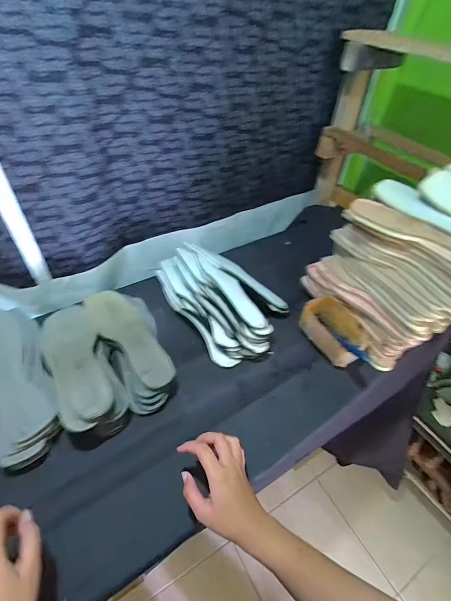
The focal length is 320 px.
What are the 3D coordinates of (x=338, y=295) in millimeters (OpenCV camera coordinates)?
(233, -11, 663)

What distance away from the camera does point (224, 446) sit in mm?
415

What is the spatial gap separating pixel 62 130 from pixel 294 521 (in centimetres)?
142.7

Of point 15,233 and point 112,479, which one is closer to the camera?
point 112,479

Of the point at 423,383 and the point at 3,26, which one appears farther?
the point at 423,383

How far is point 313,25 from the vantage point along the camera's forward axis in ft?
2.540

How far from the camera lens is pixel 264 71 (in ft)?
2.621

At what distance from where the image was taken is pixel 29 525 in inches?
13.31

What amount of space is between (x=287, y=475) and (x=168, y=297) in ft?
3.317

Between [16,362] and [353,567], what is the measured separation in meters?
1.313

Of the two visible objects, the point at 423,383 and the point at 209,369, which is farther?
the point at 423,383

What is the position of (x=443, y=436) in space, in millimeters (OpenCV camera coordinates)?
(557, 347, 821)

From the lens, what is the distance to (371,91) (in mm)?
1022

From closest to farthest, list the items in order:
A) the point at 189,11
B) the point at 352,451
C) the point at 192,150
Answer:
the point at 189,11, the point at 192,150, the point at 352,451

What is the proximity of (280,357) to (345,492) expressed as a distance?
959mm

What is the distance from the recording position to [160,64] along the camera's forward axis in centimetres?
65.7

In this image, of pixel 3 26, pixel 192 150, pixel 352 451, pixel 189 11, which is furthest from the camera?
pixel 352 451

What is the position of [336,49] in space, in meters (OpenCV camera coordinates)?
(0.290, -0.657, 0.840)

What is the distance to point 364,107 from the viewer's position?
1.060 m

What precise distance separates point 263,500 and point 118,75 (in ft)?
4.568

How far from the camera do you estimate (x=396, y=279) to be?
57.0 cm

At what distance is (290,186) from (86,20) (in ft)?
2.332

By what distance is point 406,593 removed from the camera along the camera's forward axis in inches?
42.49
